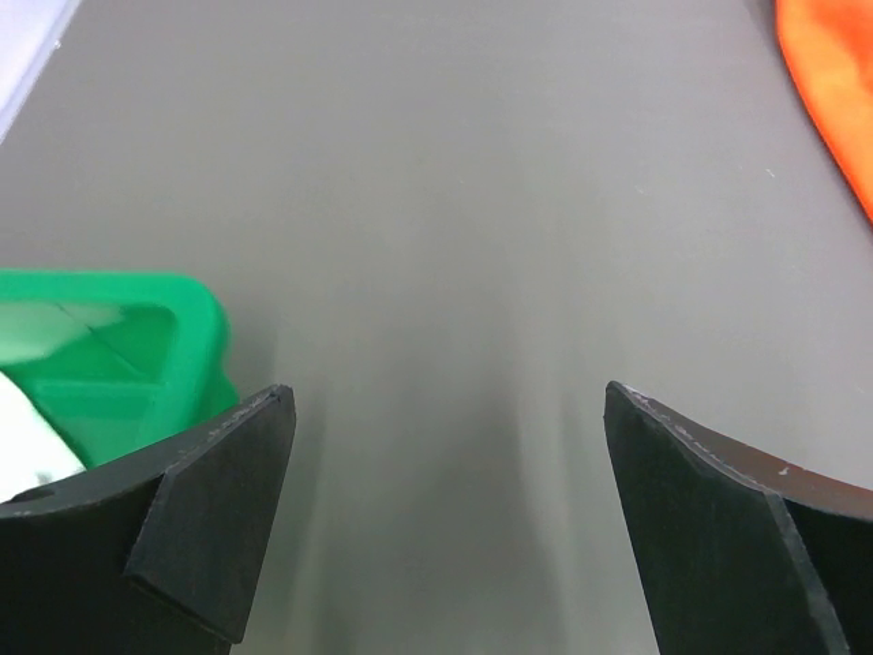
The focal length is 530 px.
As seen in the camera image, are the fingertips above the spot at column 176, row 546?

yes

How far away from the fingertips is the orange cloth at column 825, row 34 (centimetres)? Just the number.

29.0

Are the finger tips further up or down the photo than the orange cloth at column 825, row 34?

down

